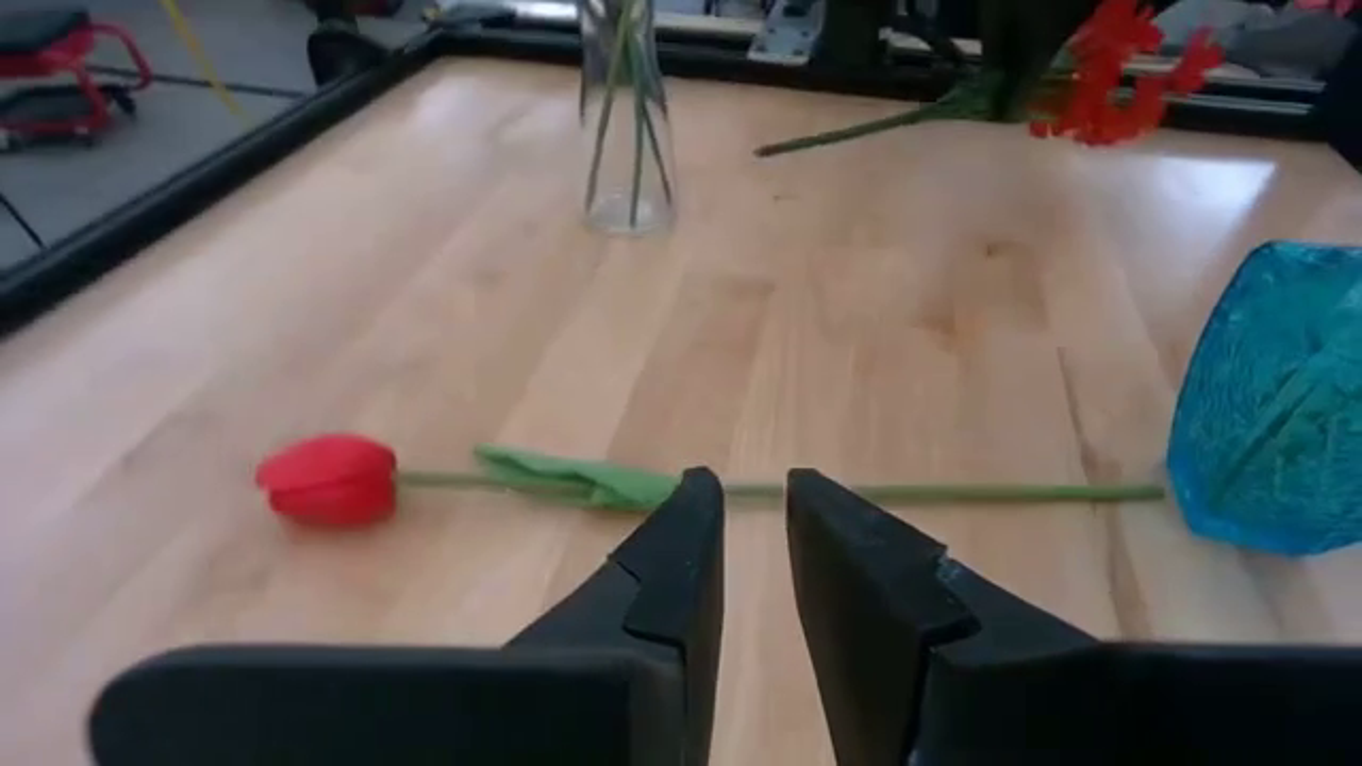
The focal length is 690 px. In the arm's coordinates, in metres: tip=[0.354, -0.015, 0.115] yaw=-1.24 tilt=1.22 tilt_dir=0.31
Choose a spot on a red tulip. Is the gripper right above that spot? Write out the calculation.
Red tulip: pixel (324, 477)
Spot straight below the gripper: below the image
Offset right in the image: about -0.132 m
Offset up in the image: about 0.092 m
Image right, in the arm's axes = (cos(yaw), sin(yaw)) = (cos(-1.24), sin(-1.24)) = (0.325, -0.946)
Image up, in the arm's axes = (-sin(yaw), cos(yaw)) = (0.946, 0.325)
Move = offset right * image right + offset up * image up = -0.132 * (0.325, -0.946) + 0.092 * (0.946, 0.325) = (0.044, 0.155) m
New position = tip + move = (0.354, -0.015) + (0.044, 0.155) = (0.398, 0.140) m
Length of the move = sqrt(0.044^2 + 0.155^2) = 0.161 m
Lined up (within 0.02 m)? 0.161 >= 0.02, so no
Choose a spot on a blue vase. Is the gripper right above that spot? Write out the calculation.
Blue vase: pixel (1265, 443)
Spot straight below the gripper: below the image
Offset right in the image: about 0.178 m
Offset up in the image: about 0.084 m
Image right, in the arm's axes = (cos(yaw), sin(yaw)) = (cos(-1.24), sin(-1.24)) = (0.325, -0.946)
Image up, in the arm's axes = (-sin(yaw), cos(yaw)) = (0.946, 0.325)
Move = offset right * image right + offset up * image up = 0.178 * (0.325, -0.946) + 0.084 * (0.946, 0.325) = (0.137, -0.141) m
New position = tip + move = (0.354, -0.015) + (0.137, -0.141) = (0.491, -0.156) m
Length of the move = sqrt(0.137^2 + (-0.141)^2) = 0.197 m
Lined up (within 0.02 m)? 0.197 >= 0.02, so no
